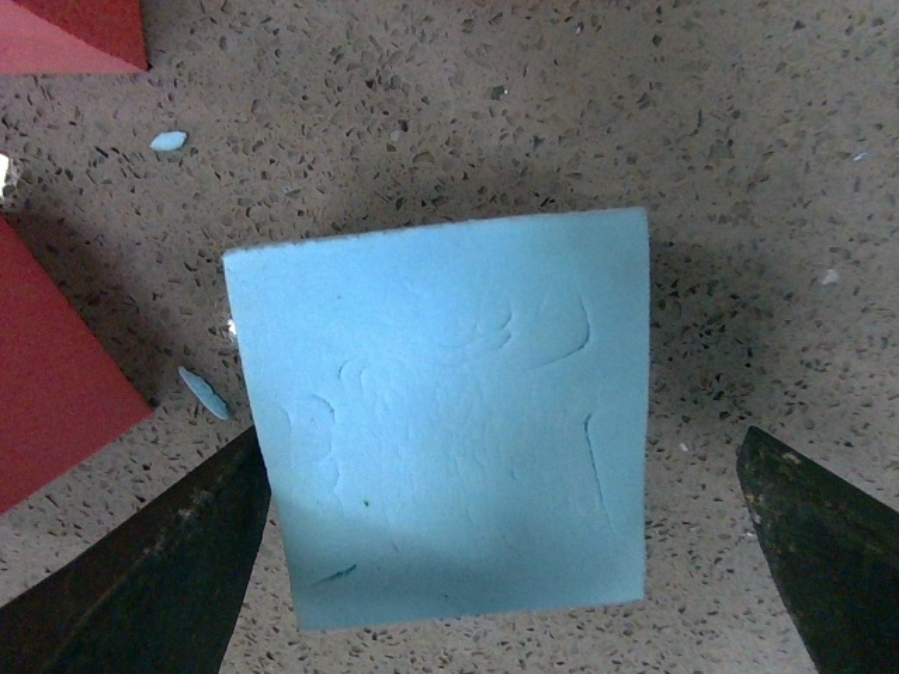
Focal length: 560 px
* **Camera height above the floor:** 13.2 centimeters
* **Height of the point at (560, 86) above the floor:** 0.0 centimeters
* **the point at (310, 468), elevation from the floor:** 5.8 centimeters
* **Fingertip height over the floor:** 3.6 centimeters
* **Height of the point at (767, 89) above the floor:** 0.0 centimeters
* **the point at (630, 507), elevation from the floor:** 5.9 centimeters
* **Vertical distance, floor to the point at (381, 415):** 5.9 centimeters
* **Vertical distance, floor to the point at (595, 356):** 5.9 centimeters
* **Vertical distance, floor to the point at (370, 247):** 5.8 centimeters
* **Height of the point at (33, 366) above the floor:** 2.4 centimeters
